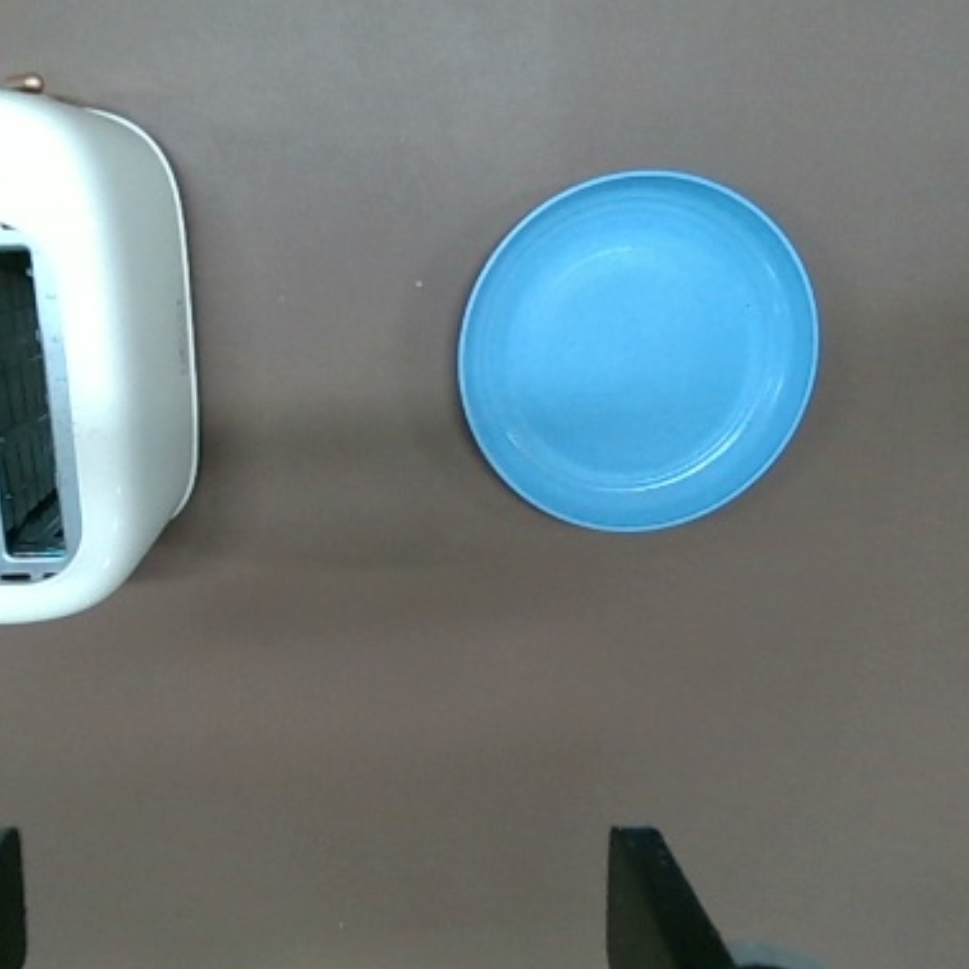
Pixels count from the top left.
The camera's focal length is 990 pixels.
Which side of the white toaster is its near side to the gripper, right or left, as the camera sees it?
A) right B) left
A
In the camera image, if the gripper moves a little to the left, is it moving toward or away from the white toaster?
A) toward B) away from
A
